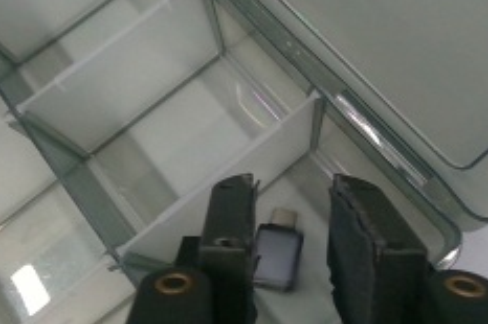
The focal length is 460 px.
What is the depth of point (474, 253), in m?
0.140
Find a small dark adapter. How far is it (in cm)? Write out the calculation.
Location: (277, 258)
Endpoints: (276, 287), (281, 207)
Apparent span = √((281 − 276)² + (287 − 207)²) = 80 px
Physical span ≈ 2.5 cm
Depth = focal length × physical span / apparent span = 460 × 2.5 / 80 = 14.4 cm
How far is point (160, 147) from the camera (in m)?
0.156
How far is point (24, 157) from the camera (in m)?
0.134
